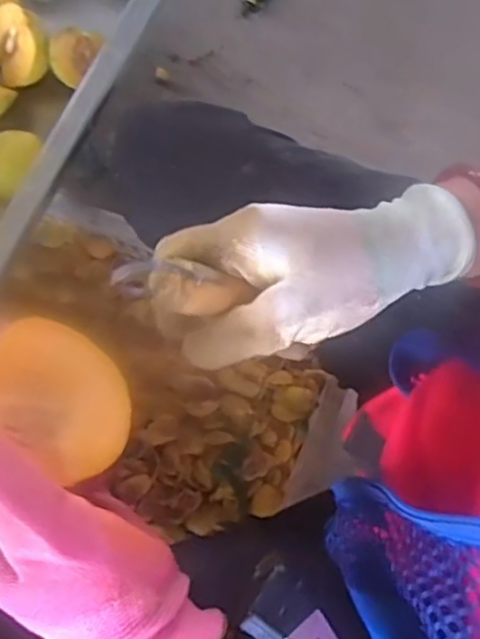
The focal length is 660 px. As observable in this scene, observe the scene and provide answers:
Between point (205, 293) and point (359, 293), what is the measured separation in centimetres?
7.0

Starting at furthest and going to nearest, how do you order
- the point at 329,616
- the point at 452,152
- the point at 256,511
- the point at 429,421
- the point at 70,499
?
the point at 452,152
the point at 256,511
the point at 429,421
the point at 329,616
the point at 70,499

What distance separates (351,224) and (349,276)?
26mm

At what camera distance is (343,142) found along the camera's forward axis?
1017 millimetres

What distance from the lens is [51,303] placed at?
744 mm

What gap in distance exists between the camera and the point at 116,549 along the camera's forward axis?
276mm

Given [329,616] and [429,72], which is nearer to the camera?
[329,616]

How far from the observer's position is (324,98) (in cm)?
101.7

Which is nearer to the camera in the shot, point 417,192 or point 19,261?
point 417,192

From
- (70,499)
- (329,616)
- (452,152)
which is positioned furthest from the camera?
(452,152)

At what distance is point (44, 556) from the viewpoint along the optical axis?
0.257 metres

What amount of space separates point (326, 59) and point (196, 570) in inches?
31.76

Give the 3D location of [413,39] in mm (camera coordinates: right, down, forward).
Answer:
(279, -453, 1003)

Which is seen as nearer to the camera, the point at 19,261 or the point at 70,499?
the point at 70,499

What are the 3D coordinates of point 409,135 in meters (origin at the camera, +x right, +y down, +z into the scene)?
(0.273, -0.297, 1.017)

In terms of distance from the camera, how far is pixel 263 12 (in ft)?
3.413

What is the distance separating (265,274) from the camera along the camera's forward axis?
1.002 feet

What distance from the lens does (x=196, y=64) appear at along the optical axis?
1018 millimetres

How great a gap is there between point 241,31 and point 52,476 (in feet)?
3.043

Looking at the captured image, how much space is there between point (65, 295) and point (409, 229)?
1.695ft

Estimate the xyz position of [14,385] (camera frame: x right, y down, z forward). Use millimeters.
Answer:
(-91, 26, 284)

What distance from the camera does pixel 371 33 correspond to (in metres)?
1.004

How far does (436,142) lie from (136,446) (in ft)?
2.156
